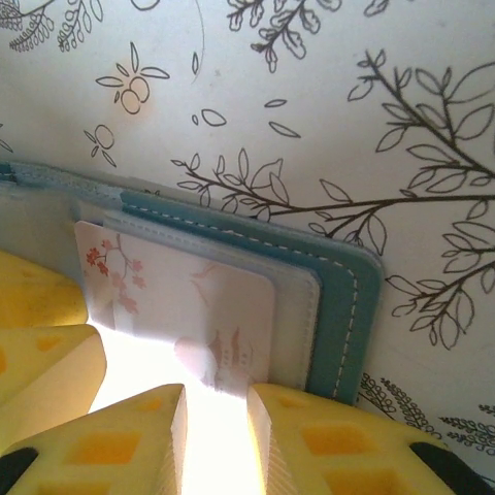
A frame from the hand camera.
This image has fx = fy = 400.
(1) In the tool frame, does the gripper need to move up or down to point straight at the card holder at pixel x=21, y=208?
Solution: up
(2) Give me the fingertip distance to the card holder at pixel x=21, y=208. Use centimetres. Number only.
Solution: 7.5
